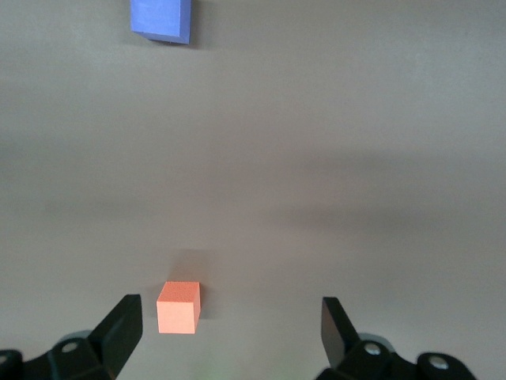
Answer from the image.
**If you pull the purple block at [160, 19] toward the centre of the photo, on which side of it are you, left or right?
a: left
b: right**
b: right

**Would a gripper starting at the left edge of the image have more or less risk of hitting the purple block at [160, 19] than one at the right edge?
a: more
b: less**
a: more

